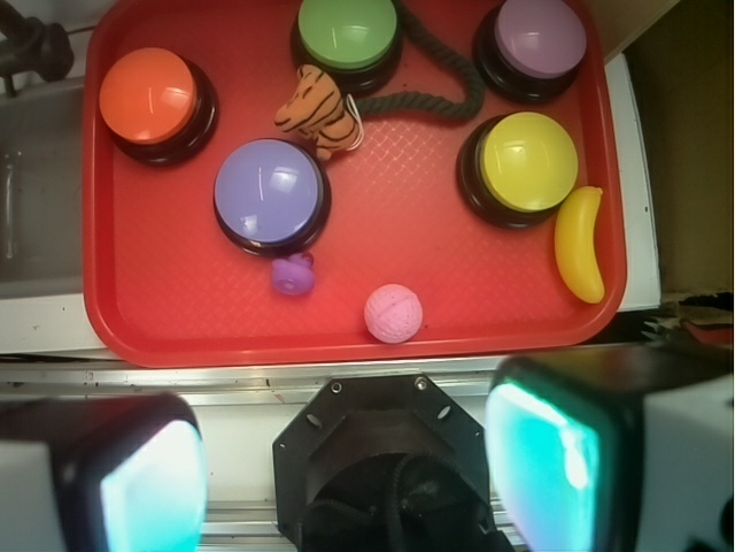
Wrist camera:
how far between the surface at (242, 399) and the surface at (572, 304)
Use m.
approx. 0.265 meters
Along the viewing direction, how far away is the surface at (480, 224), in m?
approx. 0.292 meters
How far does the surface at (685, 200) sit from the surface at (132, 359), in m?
approx. 0.451 meters
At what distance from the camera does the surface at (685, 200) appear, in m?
approx. 0.285 meters
